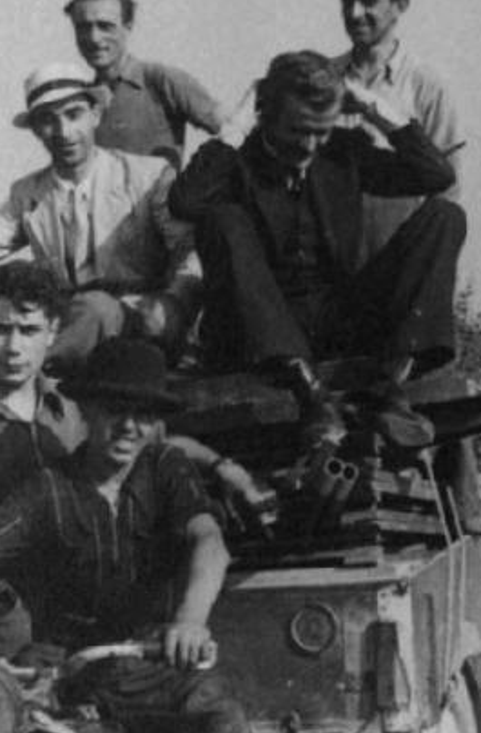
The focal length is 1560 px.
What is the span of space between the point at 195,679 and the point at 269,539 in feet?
2.87

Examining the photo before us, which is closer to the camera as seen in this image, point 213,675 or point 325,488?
point 213,675

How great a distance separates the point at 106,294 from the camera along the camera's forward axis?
513 cm

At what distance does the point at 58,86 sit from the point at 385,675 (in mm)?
2352

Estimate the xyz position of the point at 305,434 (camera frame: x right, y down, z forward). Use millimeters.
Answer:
(177, 185, 4245)

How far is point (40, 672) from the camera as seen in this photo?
122 inches

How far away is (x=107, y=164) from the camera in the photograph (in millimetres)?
5501

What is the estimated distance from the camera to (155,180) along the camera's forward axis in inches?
217

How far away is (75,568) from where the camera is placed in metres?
3.65

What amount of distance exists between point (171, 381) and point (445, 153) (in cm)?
149

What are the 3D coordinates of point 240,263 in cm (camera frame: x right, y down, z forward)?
(0, -30, 461)

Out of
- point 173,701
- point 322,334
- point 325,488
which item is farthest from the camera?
point 322,334

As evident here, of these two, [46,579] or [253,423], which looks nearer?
[46,579]

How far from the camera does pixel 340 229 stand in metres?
4.92

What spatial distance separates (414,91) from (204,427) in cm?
186

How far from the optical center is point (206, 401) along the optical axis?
4.60 meters

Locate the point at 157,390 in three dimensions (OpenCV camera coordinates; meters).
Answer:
(-0.19, 0.06, 3.53)

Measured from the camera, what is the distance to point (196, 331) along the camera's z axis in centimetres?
522

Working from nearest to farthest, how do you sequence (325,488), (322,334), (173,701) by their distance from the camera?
1. (173,701)
2. (325,488)
3. (322,334)

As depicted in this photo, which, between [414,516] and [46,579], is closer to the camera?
[46,579]

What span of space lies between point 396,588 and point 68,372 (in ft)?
3.70

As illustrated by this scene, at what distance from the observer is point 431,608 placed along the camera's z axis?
433 centimetres

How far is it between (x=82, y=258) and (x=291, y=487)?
1.59 meters
